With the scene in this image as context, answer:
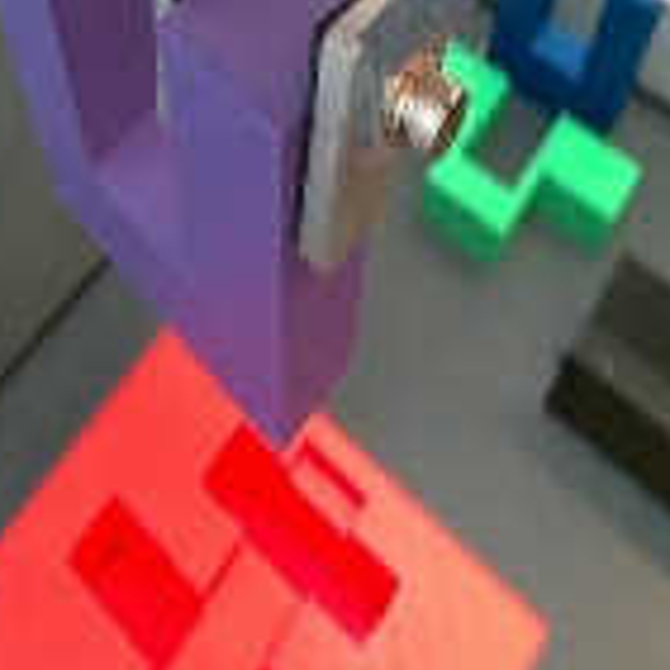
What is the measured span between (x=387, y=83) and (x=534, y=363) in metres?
0.409

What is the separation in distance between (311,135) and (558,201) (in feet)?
1.444

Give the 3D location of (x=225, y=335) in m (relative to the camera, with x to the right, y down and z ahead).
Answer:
(-0.029, 0.000, 0.193)

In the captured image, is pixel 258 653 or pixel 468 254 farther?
pixel 468 254

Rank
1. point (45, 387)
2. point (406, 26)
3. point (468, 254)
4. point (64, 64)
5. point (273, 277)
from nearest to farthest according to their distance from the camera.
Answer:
1. point (406, 26)
2. point (273, 277)
3. point (64, 64)
4. point (45, 387)
5. point (468, 254)

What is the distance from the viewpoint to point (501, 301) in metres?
0.520

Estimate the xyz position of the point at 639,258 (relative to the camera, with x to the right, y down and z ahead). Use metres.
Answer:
(0.187, -0.036, 0.496)

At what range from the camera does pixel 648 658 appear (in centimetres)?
43.1

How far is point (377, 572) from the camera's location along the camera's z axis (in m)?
0.393

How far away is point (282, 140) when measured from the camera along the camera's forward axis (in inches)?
4.98

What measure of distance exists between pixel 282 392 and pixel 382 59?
3.40 inches

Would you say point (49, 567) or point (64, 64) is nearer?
point (64, 64)

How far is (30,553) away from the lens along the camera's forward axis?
1.191 ft

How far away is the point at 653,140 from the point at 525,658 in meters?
0.350

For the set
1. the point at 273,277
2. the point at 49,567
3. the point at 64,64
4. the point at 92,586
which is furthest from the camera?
the point at 92,586

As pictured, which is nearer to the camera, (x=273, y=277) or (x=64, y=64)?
(x=273, y=277)

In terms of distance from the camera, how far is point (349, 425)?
471 mm

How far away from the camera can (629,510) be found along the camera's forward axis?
467 millimetres

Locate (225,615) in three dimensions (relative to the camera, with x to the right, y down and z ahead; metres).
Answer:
(-0.055, 0.105, 0.372)

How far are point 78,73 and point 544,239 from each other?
419 millimetres

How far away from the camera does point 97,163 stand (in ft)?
0.670

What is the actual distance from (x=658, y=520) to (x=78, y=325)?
1.204 ft

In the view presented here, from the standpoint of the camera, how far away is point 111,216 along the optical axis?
21.1 centimetres
